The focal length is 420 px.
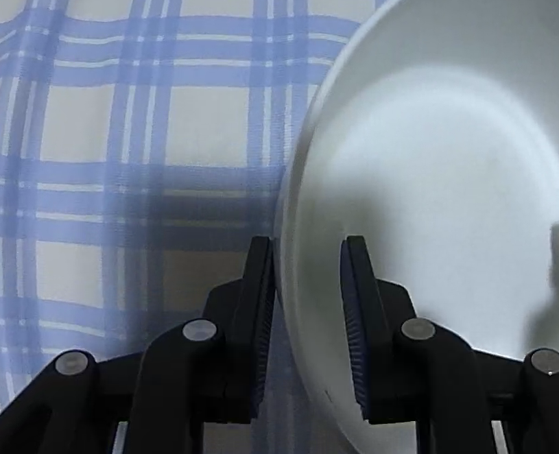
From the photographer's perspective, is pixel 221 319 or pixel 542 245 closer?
pixel 221 319

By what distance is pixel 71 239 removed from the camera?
137mm

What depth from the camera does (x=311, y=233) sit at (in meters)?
0.13

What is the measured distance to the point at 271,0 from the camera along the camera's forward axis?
14.6 cm

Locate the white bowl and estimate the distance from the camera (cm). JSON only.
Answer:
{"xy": [495, 168], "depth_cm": 13.9}

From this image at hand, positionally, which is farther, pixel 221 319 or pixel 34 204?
pixel 34 204

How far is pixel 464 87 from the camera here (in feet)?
0.43

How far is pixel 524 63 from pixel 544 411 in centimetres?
11.7

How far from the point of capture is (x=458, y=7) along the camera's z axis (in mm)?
102

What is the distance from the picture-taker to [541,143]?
138mm

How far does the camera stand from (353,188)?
0.14 meters

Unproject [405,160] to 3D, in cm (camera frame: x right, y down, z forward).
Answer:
(4.2, -2.2, 13.6)

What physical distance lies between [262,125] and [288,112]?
1.0 cm

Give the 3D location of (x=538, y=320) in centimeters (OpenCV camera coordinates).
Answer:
(10.0, 4.2, 14.3)

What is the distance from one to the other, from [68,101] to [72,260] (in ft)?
0.19

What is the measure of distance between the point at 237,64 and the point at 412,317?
10.7cm

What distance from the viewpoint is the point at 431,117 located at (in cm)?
13.5

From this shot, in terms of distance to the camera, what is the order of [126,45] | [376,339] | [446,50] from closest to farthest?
[376,339], [446,50], [126,45]
